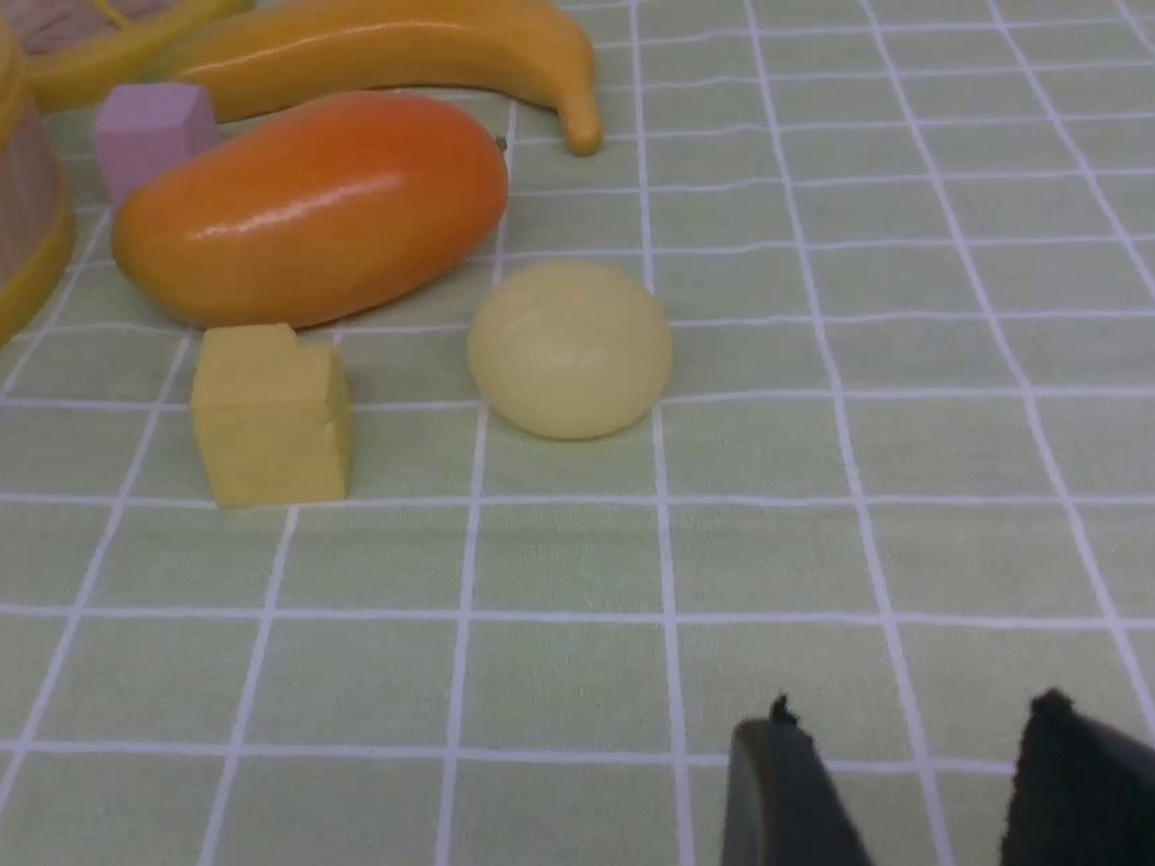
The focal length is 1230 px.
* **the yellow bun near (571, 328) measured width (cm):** 5.4
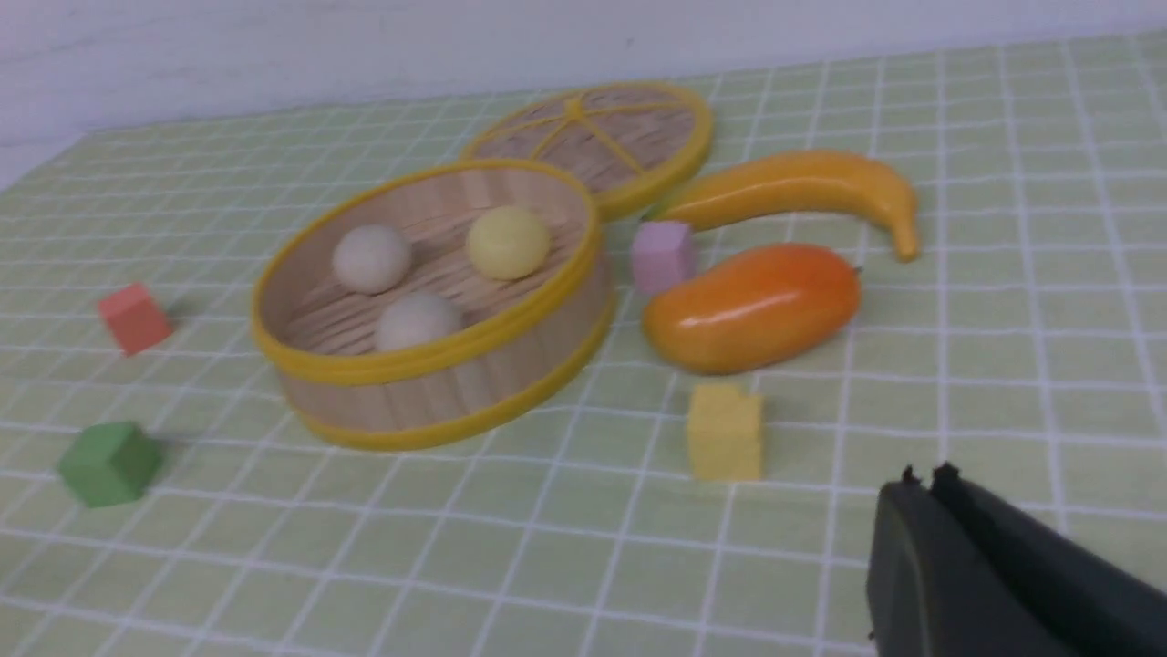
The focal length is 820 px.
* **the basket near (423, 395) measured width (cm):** 20.7
